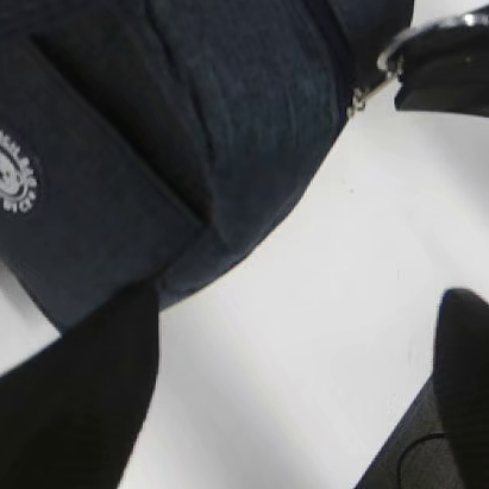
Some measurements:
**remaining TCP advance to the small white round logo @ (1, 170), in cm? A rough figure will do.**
approx. 9 cm

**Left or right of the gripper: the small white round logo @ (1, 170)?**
left

